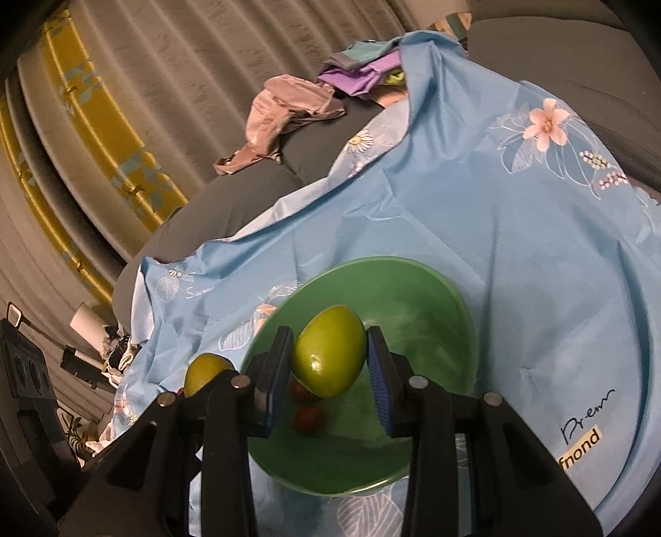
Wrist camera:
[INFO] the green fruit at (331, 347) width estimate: 3.1 centimeters.
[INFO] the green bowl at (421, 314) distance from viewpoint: 22.8 centimeters.
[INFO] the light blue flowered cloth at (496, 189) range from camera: 32.3 centimeters.
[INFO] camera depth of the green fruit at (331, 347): 10.2 centimeters.
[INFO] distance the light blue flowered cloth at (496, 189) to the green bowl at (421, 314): 26.1 centimeters.
